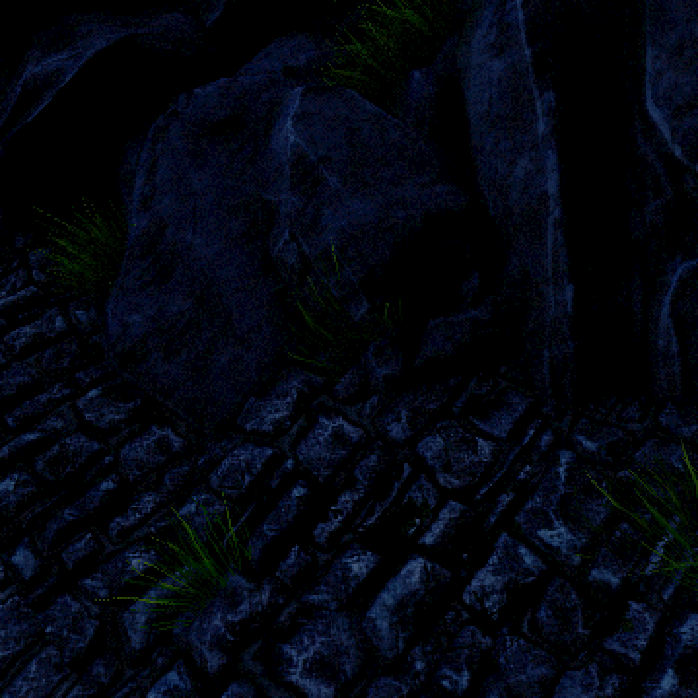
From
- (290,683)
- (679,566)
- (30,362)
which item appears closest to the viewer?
(290,683)

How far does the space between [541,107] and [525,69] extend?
288mm

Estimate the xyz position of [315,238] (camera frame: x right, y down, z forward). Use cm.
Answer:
(-27, -80, 474)

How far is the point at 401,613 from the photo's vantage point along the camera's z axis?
364cm

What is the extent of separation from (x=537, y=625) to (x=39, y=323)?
452 cm

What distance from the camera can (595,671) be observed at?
3.46 m

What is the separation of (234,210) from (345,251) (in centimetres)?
118

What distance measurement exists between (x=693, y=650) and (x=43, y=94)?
631 cm

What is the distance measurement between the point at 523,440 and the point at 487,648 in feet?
4.72

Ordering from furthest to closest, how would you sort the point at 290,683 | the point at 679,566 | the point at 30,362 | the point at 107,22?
the point at 107,22, the point at 30,362, the point at 679,566, the point at 290,683

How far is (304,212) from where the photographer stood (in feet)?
15.8

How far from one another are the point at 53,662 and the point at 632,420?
4.21m

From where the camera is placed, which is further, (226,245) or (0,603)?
(226,245)

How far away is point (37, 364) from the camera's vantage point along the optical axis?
16.2 feet

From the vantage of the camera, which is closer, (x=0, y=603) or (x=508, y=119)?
(x=0, y=603)

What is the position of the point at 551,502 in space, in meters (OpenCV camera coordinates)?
(1.28, 1.01, 4.10)

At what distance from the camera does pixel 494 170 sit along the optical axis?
4.86 meters

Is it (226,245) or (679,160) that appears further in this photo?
(226,245)

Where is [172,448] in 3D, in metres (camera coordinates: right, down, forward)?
(-1.34, 0.75, 4.50)

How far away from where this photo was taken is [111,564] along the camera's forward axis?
12.8 ft

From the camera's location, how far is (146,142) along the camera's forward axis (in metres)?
5.57

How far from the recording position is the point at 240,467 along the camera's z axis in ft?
14.0

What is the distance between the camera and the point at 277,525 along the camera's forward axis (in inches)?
156
